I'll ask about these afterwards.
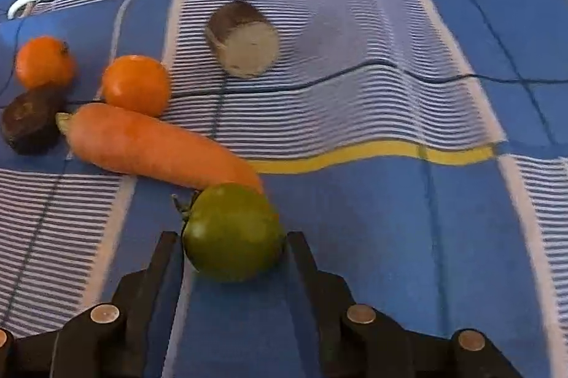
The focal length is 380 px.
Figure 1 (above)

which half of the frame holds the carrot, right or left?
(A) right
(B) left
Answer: B
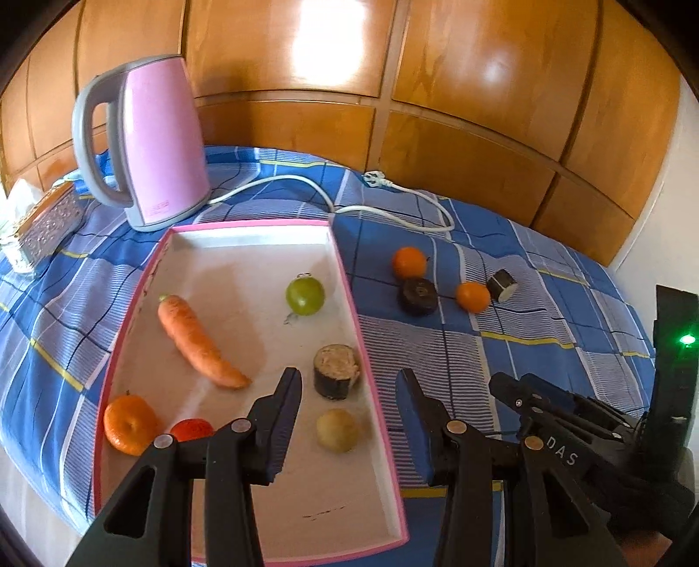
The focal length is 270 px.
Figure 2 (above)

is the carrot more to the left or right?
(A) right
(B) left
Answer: B
